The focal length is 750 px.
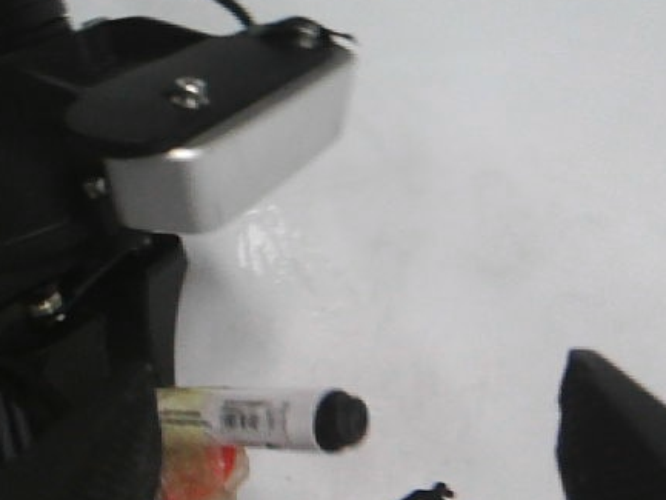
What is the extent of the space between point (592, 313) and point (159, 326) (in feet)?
0.57

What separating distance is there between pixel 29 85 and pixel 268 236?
197 millimetres

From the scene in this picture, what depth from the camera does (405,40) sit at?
37.9 centimetres

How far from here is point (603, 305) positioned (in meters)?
0.30

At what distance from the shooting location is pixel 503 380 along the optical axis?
12.02 inches

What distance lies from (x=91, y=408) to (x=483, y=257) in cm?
24.7

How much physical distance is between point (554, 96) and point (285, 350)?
0.17m

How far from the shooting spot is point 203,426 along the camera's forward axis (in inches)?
8.73

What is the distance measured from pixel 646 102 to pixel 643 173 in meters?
0.03

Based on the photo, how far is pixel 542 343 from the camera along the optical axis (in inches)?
12.03

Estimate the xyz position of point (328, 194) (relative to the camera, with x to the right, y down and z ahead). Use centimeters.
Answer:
(-0.2, -2.7, 36.0)

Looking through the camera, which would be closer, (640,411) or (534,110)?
(640,411)

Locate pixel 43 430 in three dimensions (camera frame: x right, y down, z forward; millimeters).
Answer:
(-77, 47, 208)

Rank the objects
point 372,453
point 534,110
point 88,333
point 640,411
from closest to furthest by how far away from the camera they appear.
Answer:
point 640,411
point 88,333
point 372,453
point 534,110

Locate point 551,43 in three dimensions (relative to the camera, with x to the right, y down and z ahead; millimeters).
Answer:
(104, -98, 351)

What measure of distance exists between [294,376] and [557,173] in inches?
5.75

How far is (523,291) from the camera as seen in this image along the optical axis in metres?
0.32

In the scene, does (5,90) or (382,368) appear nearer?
(5,90)

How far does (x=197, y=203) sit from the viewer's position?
0.475 feet

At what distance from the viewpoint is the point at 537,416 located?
29.7cm

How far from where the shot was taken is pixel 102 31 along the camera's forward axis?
197 mm

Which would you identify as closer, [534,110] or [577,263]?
[577,263]

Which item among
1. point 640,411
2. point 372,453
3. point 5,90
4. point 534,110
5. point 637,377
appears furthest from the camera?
point 534,110
